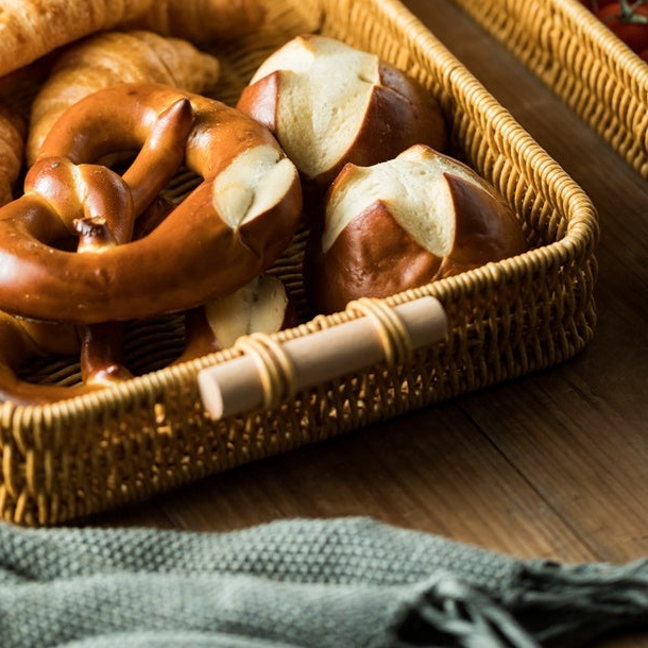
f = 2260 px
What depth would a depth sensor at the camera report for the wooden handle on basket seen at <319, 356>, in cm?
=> 75.2
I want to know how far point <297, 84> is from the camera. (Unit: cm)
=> 86.2
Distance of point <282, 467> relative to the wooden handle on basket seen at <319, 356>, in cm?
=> 6.1
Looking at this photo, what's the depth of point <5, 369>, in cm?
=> 78.7
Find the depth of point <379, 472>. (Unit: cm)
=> 79.0
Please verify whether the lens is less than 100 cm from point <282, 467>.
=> yes
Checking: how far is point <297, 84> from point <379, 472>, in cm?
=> 15.7
